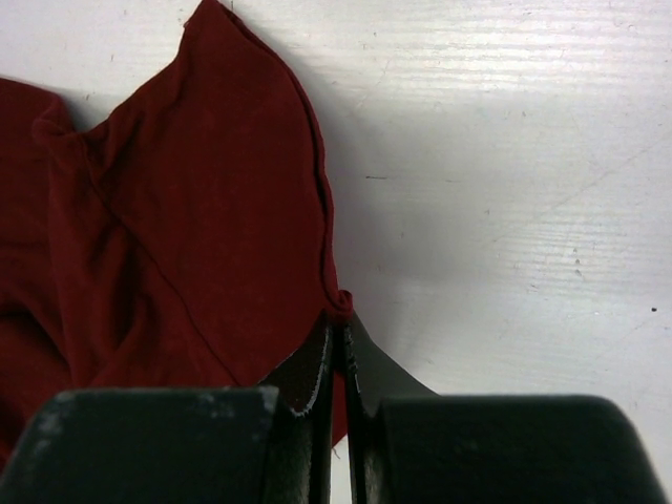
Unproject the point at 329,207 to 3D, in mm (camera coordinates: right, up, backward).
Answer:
(-7, 23, -190)

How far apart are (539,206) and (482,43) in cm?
7.0

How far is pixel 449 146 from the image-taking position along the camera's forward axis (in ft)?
0.579

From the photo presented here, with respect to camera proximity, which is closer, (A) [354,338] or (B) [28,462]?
(B) [28,462]

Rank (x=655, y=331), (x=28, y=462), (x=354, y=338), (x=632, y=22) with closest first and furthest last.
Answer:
(x=28, y=462)
(x=354, y=338)
(x=632, y=22)
(x=655, y=331)

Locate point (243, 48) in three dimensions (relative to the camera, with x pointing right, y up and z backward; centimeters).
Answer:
(-4.4, 9.0, -17.6)

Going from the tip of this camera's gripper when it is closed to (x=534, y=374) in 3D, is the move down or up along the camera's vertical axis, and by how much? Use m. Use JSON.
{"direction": "down", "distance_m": 0.039}

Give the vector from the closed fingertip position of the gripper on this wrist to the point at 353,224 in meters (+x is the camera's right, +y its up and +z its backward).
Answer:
(0.006, 0.034, -0.050)

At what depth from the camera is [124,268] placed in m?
0.223

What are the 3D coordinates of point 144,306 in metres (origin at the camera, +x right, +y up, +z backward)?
(-0.114, -0.027, -0.234)

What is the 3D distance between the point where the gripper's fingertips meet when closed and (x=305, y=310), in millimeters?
61

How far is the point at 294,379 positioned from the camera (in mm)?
83

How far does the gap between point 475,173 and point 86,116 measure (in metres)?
0.200

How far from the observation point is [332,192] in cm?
19.7

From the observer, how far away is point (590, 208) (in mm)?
171

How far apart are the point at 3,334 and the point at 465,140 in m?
0.299

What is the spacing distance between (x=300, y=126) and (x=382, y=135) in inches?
1.42

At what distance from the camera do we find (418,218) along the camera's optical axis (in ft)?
0.626

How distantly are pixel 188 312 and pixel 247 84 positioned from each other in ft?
0.409

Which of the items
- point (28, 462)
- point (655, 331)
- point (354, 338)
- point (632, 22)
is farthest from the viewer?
point (655, 331)

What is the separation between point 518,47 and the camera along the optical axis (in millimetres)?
158

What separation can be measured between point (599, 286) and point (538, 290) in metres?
0.025

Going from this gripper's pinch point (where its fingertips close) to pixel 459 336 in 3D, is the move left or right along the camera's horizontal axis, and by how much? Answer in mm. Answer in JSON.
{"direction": "right", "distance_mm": 59}

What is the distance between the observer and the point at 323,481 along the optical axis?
6.3 centimetres

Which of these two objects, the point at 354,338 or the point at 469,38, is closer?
the point at 354,338

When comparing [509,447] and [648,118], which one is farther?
[648,118]

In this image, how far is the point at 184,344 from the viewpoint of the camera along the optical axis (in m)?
0.236
